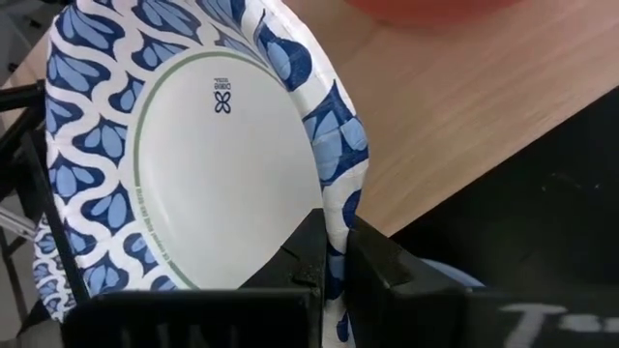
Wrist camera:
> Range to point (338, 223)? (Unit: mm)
85 mm
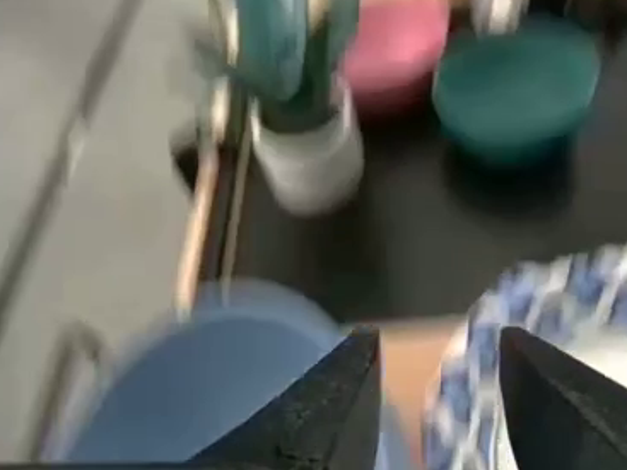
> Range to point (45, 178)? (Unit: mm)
2081 mm
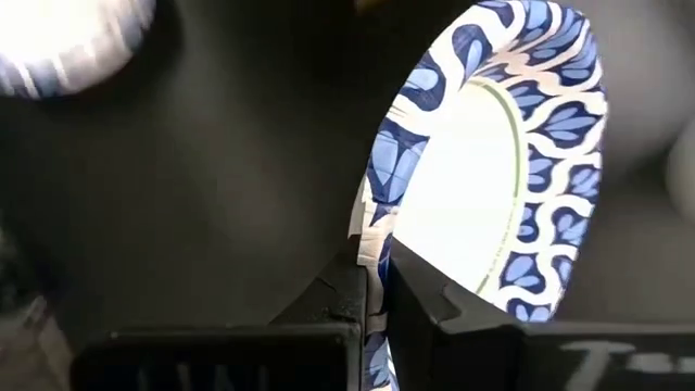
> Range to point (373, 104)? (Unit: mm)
337 mm
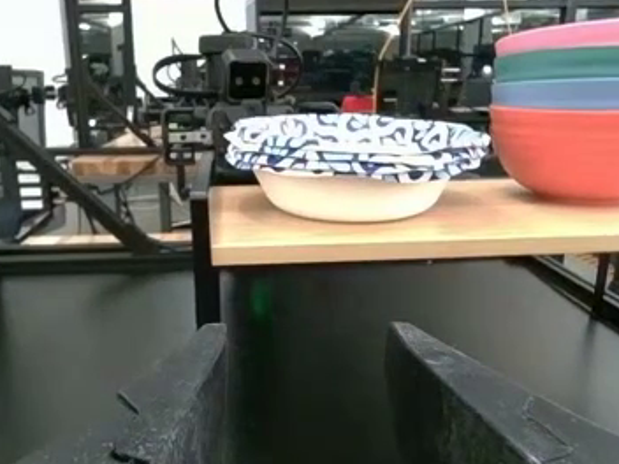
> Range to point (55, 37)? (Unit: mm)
2954 mm
